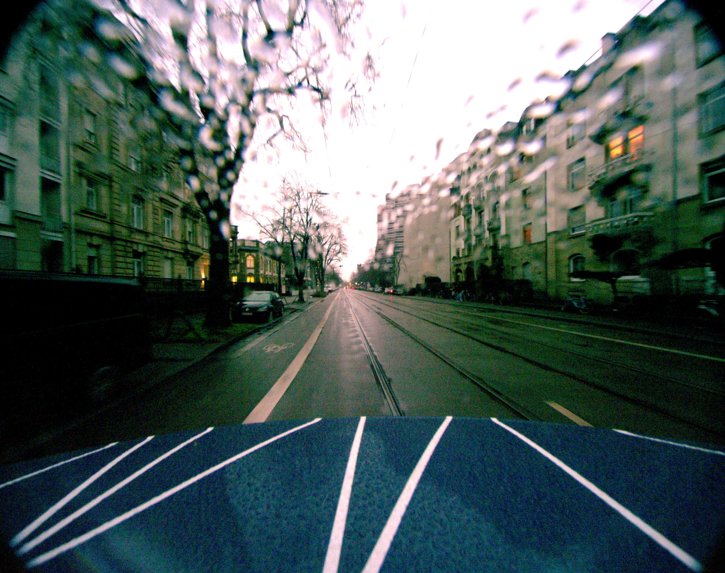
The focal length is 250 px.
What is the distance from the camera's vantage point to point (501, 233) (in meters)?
27.9

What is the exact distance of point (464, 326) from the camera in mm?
10311

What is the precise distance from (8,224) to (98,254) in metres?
4.12

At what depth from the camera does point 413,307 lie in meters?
18.9

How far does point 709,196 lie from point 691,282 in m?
5.75

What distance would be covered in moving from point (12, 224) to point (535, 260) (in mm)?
33549

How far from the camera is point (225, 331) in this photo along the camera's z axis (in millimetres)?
8518

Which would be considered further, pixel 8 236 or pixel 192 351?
pixel 8 236

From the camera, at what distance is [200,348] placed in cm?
692

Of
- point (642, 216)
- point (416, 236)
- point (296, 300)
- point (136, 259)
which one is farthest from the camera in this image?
point (416, 236)

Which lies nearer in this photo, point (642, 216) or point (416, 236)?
point (642, 216)

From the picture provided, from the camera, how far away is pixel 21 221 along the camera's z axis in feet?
37.3

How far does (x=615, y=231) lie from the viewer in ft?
50.0

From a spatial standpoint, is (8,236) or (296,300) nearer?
(8,236)

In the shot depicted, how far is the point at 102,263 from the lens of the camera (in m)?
15.2

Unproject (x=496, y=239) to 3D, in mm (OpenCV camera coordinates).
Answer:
(15285, -5790, 29297)

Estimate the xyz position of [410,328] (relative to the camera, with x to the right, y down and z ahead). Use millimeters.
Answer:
(1841, 1536, 10122)

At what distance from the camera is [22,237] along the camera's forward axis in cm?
1137

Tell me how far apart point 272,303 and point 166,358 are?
672cm

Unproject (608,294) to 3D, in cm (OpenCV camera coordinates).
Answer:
(1600, 34, 1664)

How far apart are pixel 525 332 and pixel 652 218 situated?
12811mm

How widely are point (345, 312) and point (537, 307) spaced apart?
38.1 feet

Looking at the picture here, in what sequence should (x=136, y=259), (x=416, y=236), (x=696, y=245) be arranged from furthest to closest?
1. (x=416, y=236)
2. (x=136, y=259)
3. (x=696, y=245)
